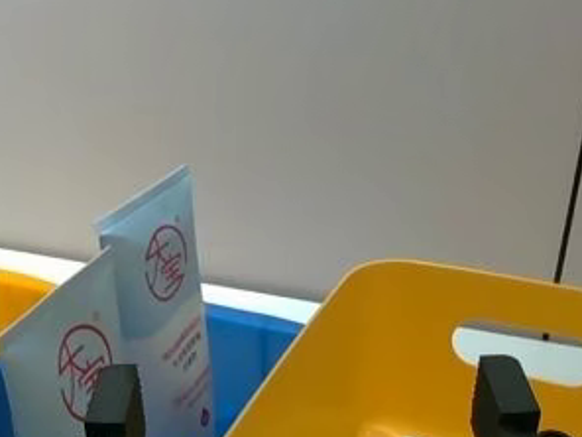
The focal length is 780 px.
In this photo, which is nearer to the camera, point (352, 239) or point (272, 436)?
point (272, 436)

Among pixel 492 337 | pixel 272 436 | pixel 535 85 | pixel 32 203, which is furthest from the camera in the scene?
pixel 32 203

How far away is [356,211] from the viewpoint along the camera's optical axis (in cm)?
56.5

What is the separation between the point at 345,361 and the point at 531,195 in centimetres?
18.9

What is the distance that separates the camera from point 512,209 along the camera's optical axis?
523mm

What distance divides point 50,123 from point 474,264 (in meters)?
0.35

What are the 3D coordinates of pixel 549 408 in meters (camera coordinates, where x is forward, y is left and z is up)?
(0.393, -0.134, -0.099)

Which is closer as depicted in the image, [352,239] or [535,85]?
[535,85]

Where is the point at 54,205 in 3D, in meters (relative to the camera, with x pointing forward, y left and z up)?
(0.660, 0.202, 0.010)

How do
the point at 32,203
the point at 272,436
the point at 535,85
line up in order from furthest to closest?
the point at 32,203 → the point at 535,85 → the point at 272,436

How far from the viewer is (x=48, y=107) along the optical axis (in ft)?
2.02

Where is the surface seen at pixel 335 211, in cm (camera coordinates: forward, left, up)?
(57.1, -3.2, 0.4)

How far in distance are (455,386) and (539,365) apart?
0.463 ft

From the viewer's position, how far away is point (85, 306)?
0.32 m

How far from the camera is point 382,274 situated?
403 mm

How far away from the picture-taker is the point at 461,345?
55.8cm

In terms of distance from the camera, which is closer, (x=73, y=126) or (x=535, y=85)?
(x=535, y=85)

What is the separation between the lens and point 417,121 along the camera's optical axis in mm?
518

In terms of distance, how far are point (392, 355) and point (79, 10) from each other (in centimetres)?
33.5

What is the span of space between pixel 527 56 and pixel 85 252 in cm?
39.9

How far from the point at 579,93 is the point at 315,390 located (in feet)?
0.82

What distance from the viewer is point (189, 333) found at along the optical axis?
1.302ft

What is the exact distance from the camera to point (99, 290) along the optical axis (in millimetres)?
331
